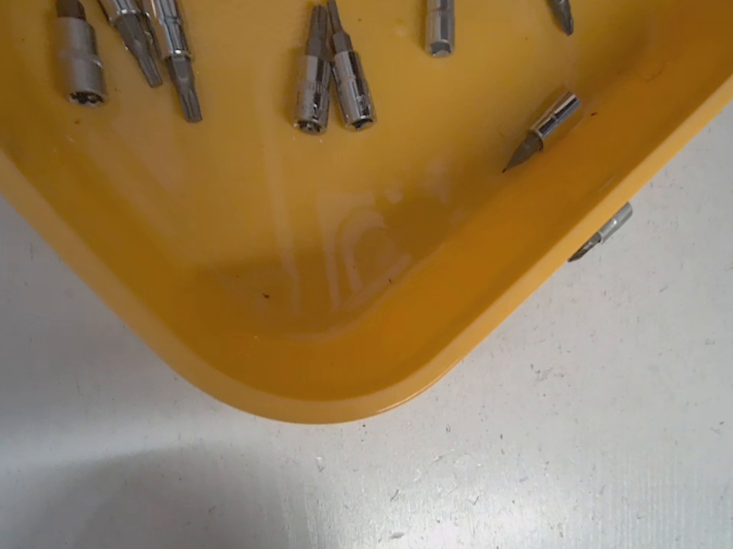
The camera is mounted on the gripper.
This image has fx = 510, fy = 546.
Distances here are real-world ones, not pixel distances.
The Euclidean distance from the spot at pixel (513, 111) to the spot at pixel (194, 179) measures 12.6 centimeters.
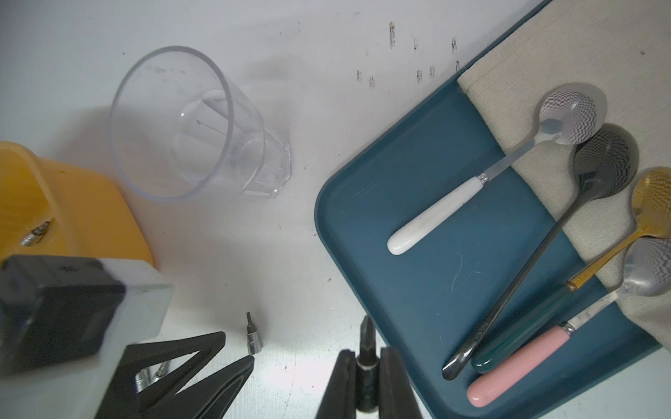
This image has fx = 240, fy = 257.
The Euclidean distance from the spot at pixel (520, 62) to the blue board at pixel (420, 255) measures 15.4 centimeters.
